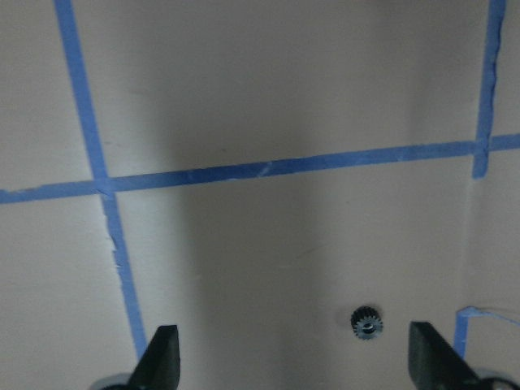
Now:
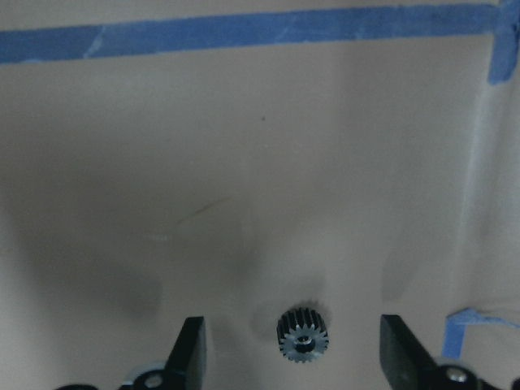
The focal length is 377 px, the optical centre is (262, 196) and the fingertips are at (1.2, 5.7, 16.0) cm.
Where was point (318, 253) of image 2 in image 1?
[376, 274]
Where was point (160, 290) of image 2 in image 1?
[282, 297]
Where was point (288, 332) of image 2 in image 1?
[359, 321]
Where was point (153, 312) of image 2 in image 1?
[277, 310]
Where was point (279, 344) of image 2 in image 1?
[353, 328]
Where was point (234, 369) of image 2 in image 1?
[324, 346]
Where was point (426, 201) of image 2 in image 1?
[439, 243]
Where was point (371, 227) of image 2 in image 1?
[408, 259]
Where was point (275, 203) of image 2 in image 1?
[352, 247]
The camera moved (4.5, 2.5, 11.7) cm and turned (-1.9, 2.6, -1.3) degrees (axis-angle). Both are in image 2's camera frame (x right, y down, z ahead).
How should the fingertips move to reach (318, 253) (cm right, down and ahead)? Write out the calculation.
Same point in image 1: (376, 274)
Lens distortion: small
Without the rotation = (376, 274) rotated by (1.9, -2.6, 1.3) degrees = (355, 262)
Parallax in x = 355 - 318 = 37 px
Pixels from centre = 355 - 262 = 93 px
Depth = (focal length · move right - pixels from centre · move ahead) / parallax = (377 · 4.5 - 93 · 11.7) / 37 = (1696.5 - 1088.1) / 37 = 608.4 / 37 = 16.4 cm
Right of the camera = (x - centre x) · depth / focal length = (318 - 262) · 16.4 / 377 = 2.4 cm
Down from the camera = (y - centre y) · depth / focal length = (253 - 196) · 16.4 / 377 = 2.5 cm
Offset = (right, down, depth) - fingertips = (2.4, 2.5, 16.4) - (1.2, 5.7, 16.0) = (1.2, -3.2, 0.4) cm
Would the fingertips close on that exact spot? no
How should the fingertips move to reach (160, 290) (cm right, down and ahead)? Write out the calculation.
Same point in image 1: (282, 297)
Lens distortion: small
Without the rotation = (282, 297) rotated by (1.9, -2.6, 1.3) degrees = (263, 284)
Parallax in x = 263 - 160 = 103 px
Pixels from centre = 263 - 262 = 1 px
Depth = (focal length · move right - pixels from centre · move ahead) / parallax = (377 · 4.5 - 1 · 11.7) / 103 = (1696.5 - 11.7) / 103 = 1684.8 / 103 = 16.4 cm
Right of the camera = (x - centre x) · depth / focal length = (160 - 262) · 16.4 / 377 = -4.4 cm
Down from the camera = (y - centre y) · depth / focal length = (290 - 196) · 16.4 / 377 = 4.1 cm
Offset = (right, down, depth) - fingertips = (-4.4, 4.1, 16.4) - (1.2, 5.7, 16.0) = (-5.6, -1.6, 0.4) cm
Would the fingertips close on that exact spot? no
